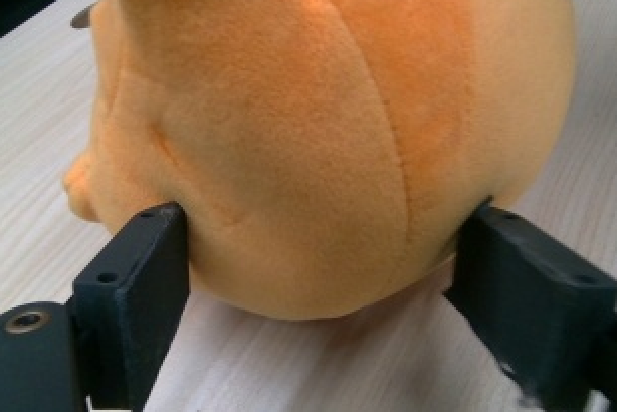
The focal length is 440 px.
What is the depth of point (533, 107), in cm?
8.4
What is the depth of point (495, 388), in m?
0.112
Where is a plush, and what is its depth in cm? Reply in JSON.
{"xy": [330, 101], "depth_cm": 7.1}
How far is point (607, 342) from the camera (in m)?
0.064
